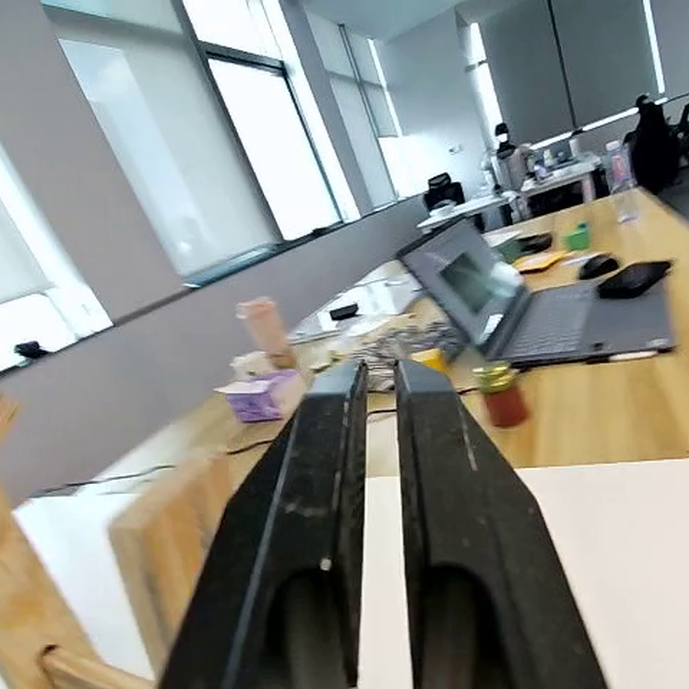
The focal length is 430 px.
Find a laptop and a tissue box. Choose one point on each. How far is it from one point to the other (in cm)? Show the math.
Laptop: at (518, 326), depth ≈ 81.8 cm
Tissue box: at (267, 398), depth ≈ 83.1 cm
Gap across the image ≈ 49.4 cm
Depth gap = 83.1 - 81.8 = 1.3 cm
Total distance = √(gap across the image² + depth gap²) = √(49.4² + 1.3²) = 49.4 cm
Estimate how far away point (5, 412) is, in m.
0.252
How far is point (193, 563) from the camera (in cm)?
13.5
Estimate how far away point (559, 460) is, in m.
0.458
